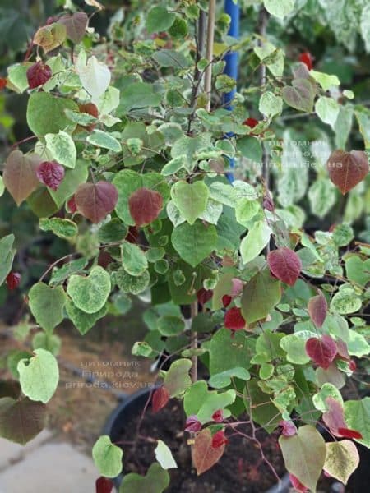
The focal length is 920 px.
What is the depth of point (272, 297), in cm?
146.5
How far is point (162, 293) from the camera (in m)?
1.926
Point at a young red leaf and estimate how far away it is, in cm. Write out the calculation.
Pixel: (205, 452)
Opposite edges: (204, 472), (207, 428)
Size in pixels = sqrt((207 - 204)^2 + (472 - 428)^2) = 44 px
Actual size: about 6.8 cm
Distance = focal length * actual size / size in pixels = 920 * 6.8 / 44 = 142.2 cm
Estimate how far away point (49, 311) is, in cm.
151.5
